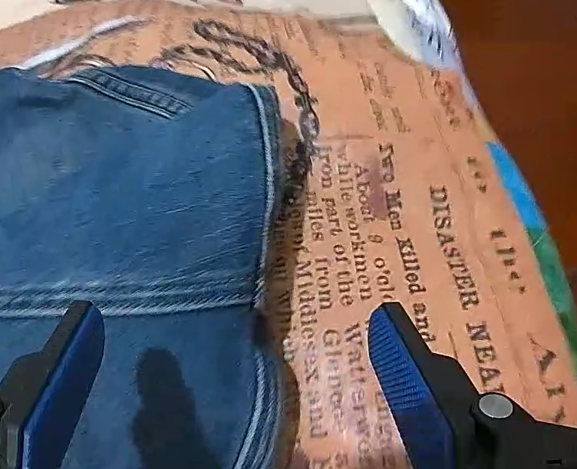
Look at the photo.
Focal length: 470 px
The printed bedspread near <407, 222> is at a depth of 21.5 cm.
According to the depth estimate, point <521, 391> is 16.7 cm from the camera.
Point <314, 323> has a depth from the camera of 18.6 cm.
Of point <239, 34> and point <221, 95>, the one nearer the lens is point <221, 95>.
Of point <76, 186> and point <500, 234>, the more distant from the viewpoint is point <500, 234>.
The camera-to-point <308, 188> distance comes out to 22.0 cm.
